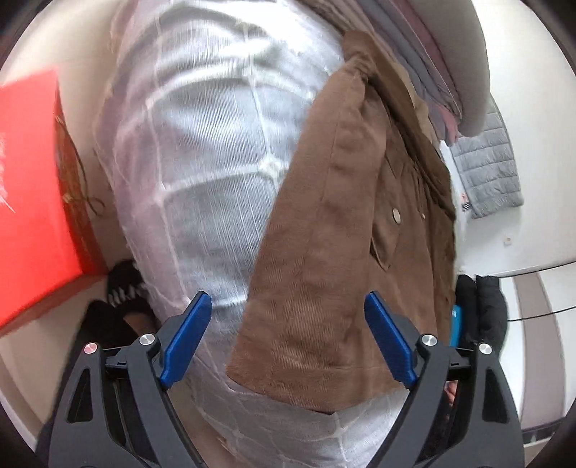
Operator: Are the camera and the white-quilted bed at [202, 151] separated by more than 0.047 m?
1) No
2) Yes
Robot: 2) Yes
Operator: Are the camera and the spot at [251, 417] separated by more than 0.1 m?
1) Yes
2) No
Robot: 1) Yes
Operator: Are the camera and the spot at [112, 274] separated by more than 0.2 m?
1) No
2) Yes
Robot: 2) Yes
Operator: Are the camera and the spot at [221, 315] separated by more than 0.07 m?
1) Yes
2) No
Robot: 1) Yes
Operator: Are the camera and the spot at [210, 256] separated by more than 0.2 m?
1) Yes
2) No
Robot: 2) No
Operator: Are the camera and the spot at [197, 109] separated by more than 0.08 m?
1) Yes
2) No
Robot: 1) Yes
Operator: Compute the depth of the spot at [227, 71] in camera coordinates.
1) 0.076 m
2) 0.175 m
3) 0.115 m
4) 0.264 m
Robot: 3) 0.115 m
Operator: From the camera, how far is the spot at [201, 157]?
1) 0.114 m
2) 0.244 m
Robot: 1) 0.114 m
